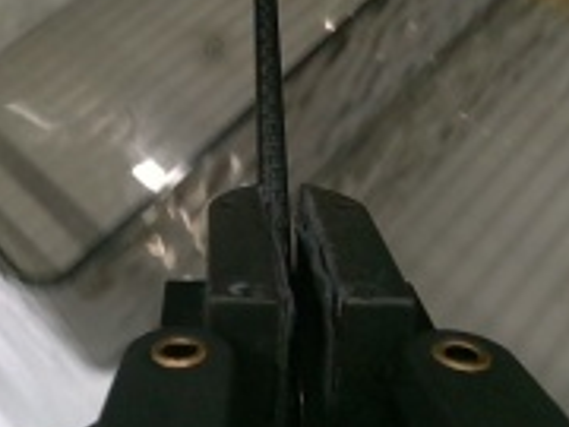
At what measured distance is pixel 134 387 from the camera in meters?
0.06

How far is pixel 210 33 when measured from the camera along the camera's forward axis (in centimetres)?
30.2

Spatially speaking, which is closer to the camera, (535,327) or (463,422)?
(463,422)

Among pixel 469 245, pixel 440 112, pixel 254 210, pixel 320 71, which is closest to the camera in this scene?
pixel 254 210

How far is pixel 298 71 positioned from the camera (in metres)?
0.19

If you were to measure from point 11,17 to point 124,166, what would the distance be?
3.68 inches

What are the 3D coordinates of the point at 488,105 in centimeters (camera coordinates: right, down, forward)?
(7.9, -4.3, 28.0)

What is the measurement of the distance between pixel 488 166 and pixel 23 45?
8.06 inches

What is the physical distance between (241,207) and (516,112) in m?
0.21

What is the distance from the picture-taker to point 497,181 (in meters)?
0.26

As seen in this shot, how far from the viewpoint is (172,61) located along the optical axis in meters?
0.29

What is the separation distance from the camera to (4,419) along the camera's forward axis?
0.717 feet

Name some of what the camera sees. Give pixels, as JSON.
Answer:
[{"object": "chopstick", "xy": [267, 33]}]

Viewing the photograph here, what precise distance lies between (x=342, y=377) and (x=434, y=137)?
20.6cm

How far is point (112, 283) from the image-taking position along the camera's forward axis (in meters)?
0.18

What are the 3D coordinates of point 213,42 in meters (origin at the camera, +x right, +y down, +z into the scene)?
(-0.032, -0.075, 0.299)

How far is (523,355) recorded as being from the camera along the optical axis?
9.07 inches

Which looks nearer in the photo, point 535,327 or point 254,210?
point 254,210
